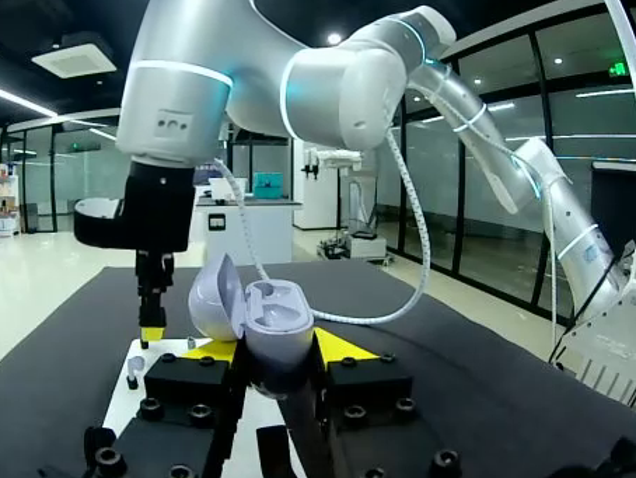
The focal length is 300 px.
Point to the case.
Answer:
(269, 332)

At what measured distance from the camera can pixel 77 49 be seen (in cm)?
187.1

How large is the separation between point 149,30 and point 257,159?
4.687m

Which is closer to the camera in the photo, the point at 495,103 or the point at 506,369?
the point at 506,369

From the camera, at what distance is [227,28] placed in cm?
18.3

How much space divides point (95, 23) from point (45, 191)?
140.57 inches

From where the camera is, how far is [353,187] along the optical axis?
3391mm

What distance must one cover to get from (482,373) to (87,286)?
0.688 metres

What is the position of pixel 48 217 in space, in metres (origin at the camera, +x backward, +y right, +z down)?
(-3.708, -4.894, -0.296)

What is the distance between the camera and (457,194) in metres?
2.783

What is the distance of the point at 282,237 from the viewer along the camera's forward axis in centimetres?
259.0

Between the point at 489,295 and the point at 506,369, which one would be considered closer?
the point at 506,369

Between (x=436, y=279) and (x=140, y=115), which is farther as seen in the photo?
(x=436, y=279)

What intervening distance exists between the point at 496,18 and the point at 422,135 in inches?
68.86

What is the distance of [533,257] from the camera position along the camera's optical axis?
1983 mm

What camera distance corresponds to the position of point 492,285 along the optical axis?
2.321 metres

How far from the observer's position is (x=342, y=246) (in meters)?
3.223

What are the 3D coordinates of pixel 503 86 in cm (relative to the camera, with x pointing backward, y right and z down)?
(-226.1, 193.5, -148.2)
